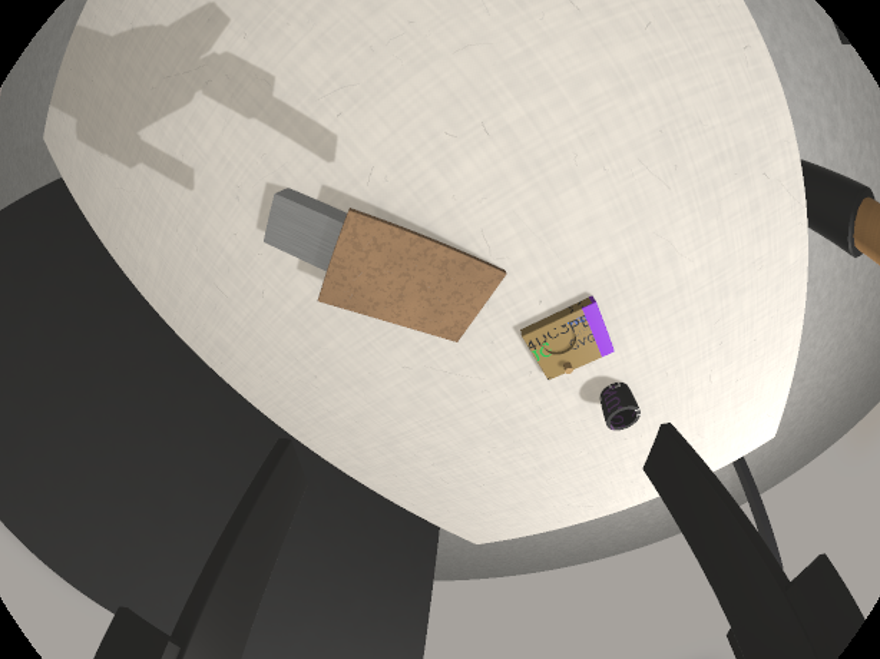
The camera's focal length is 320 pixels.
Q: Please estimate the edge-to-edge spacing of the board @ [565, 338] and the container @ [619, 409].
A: 5.0 cm
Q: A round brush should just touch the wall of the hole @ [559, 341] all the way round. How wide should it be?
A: 2.9 cm
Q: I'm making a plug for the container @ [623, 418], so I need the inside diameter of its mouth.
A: 2.9 cm
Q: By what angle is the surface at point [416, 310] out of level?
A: 15°
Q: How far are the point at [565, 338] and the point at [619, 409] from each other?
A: 9.2 cm
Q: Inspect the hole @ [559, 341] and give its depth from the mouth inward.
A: 0.4 cm
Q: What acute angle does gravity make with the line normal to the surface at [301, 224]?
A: 0°
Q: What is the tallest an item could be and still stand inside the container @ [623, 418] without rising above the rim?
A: 2.8 cm
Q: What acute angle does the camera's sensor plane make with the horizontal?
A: 36°
